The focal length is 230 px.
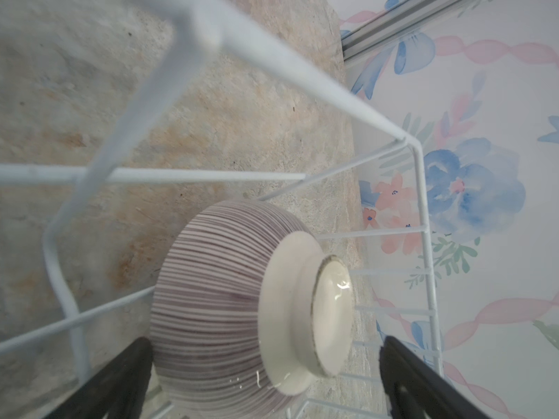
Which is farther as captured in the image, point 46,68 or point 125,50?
point 125,50

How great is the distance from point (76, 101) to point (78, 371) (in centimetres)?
11.3

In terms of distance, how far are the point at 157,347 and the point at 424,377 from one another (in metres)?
0.093

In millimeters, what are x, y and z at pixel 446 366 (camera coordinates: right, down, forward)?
(308, 272, 444)

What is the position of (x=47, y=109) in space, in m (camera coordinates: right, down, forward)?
(-0.100, -0.040, 0.097)

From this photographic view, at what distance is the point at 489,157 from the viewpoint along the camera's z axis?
1.266 feet

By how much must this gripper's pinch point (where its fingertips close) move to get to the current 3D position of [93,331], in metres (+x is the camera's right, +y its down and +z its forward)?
(-0.079, -0.001, 0.008)

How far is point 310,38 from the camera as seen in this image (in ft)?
1.028

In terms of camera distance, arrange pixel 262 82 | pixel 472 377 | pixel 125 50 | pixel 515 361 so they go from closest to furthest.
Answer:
1. pixel 125 50
2. pixel 262 82
3. pixel 515 361
4. pixel 472 377

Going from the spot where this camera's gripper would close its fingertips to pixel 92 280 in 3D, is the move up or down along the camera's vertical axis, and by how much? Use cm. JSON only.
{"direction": "up", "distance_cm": 2.2}

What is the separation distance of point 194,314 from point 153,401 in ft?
0.243

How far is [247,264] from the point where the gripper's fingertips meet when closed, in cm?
3.3

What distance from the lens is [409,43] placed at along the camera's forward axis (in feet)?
1.411

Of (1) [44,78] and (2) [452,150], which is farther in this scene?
(2) [452,150]

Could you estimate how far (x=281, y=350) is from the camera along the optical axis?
0.090m

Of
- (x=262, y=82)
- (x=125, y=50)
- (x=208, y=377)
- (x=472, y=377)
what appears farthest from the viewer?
(x=472, y=377)

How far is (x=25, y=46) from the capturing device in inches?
3.67

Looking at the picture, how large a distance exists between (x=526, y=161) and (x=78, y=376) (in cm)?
53.7

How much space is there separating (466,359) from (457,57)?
18.80 inches

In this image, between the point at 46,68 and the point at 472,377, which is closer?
the point at 46,68

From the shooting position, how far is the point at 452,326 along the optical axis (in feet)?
1.421

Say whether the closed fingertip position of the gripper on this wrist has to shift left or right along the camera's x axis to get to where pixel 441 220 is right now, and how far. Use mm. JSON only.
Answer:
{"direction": "right", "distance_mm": 291}

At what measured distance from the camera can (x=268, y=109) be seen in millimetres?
225

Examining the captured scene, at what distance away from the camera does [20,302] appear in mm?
84

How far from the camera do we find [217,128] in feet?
0.565

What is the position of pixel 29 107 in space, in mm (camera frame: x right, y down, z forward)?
(-104, -39, 92)

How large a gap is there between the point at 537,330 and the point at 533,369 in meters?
0.060
